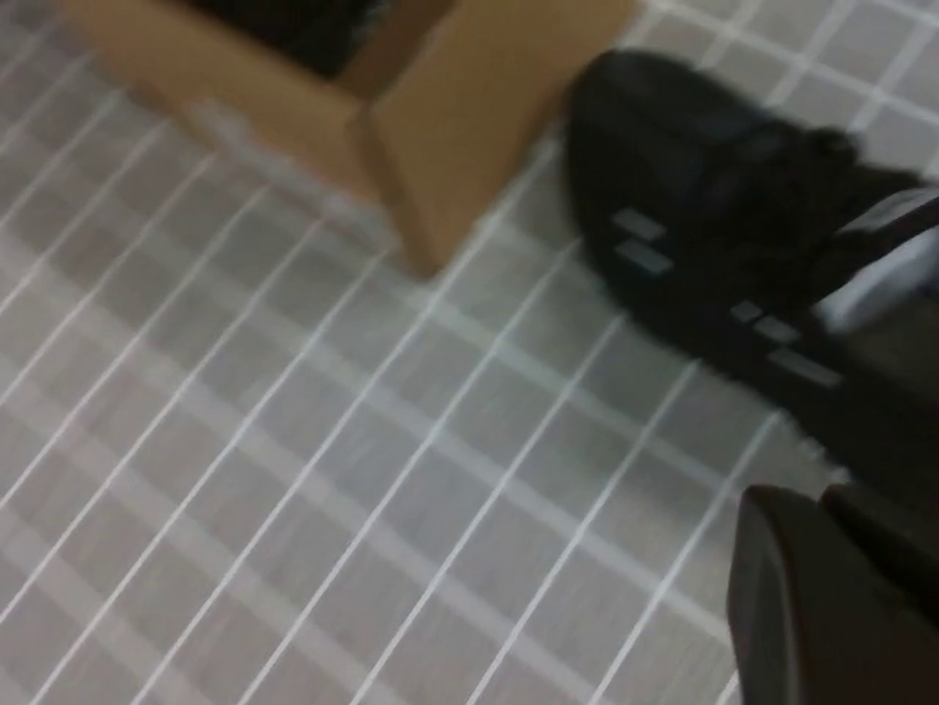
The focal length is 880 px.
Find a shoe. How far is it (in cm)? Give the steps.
Pixel: (787, 287)
Edges: (710, 364), (859, 154)
Span in pixels = √((859 − 710)² + (364 − 154)²) = 257 px
True span ≈ 8.9 cm
Depth = focal length × true span ÷ span in pixels = 880 × 8.9 ÷ 257 = 30.5 cm
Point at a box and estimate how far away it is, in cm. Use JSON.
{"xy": [426, 125], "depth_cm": 31.9}
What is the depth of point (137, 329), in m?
0.42
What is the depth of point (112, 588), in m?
0.38
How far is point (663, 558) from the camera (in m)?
0.33
